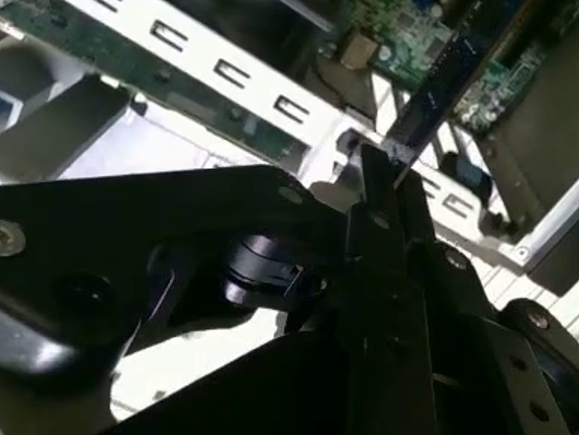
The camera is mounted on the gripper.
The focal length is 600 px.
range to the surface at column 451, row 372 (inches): 4
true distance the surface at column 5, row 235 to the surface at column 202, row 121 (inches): 9
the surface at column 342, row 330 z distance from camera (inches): 3
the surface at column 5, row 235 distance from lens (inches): 3
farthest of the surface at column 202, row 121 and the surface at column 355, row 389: surface at column 202, row 121
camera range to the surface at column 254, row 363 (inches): 3
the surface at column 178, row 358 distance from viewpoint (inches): 19
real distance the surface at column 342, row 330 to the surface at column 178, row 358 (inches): 17
